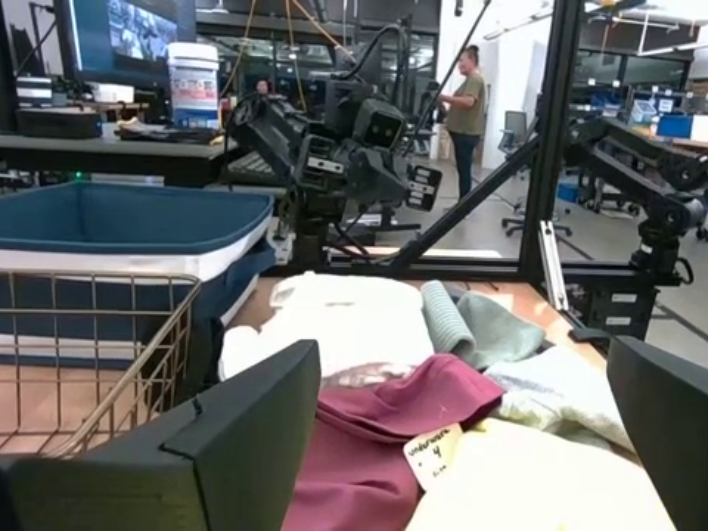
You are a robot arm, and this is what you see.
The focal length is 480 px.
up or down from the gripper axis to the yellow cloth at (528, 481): down
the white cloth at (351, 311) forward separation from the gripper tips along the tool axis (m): 0.307
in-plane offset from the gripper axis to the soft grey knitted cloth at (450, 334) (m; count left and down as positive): (-0.020, 0.154)
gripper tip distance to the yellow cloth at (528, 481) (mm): 212
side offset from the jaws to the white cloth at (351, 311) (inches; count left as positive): 2.8
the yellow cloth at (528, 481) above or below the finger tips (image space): below
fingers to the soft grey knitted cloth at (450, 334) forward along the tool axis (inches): 12.1
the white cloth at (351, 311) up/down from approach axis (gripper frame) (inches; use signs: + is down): 5.1
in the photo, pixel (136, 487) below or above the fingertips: below
